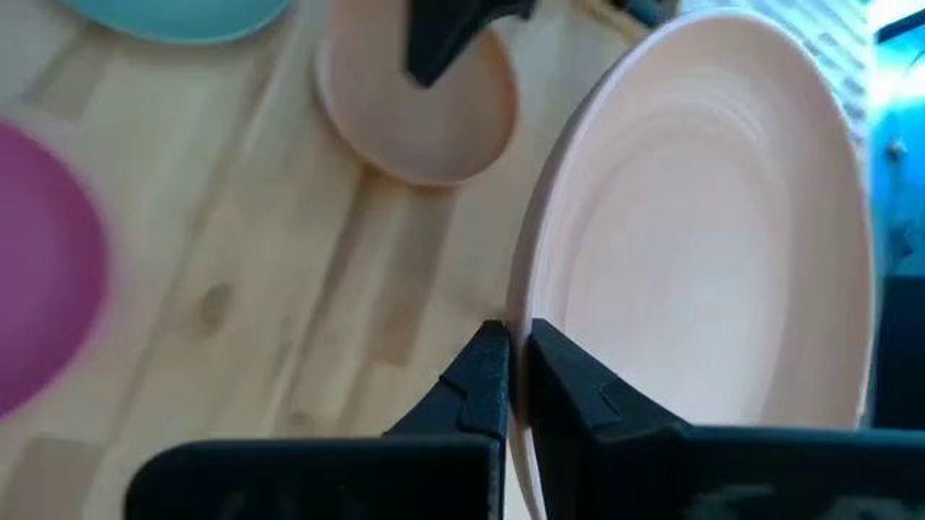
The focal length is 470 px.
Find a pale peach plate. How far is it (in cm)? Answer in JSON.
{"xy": [431, 135], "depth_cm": 42.5}
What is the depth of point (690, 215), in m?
0.162
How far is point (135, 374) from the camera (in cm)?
30.5
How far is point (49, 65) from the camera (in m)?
0.305
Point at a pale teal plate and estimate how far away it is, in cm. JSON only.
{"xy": [184, 22], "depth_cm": 34.0}
